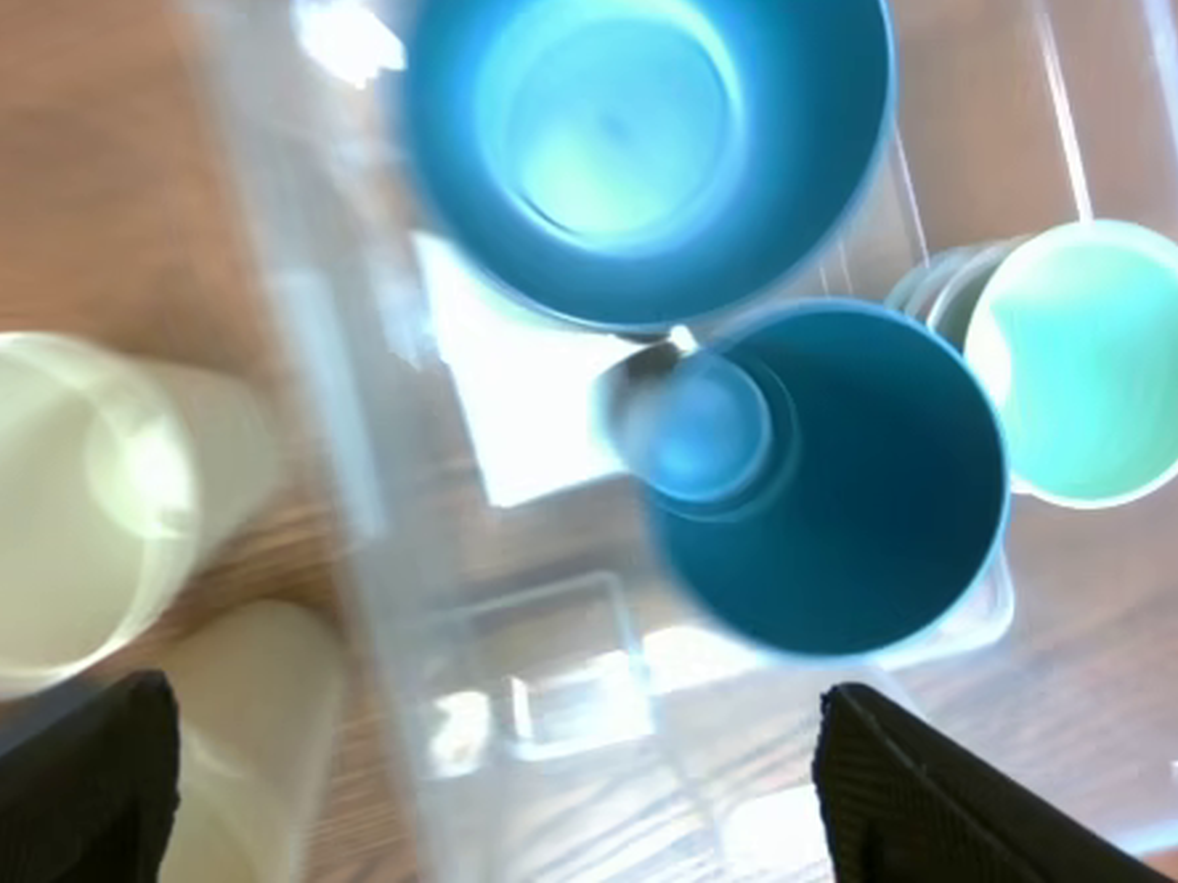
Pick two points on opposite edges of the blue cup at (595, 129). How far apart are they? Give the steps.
Actual span ≈ 16.5 cm
Edge pixels: (404, 129), (884, 129)
Apparent span = 884 - 404 = 480 px
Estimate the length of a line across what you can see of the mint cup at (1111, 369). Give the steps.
Actual span ≈ 7.8 cm
Edge pixels: (1057, 228), (1156, 485)
Apparent span = √((1156 - 1057)² + (485 - 228)²) = 275 px
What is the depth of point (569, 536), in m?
0.39
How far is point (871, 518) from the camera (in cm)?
26.6
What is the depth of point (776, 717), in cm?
39.6
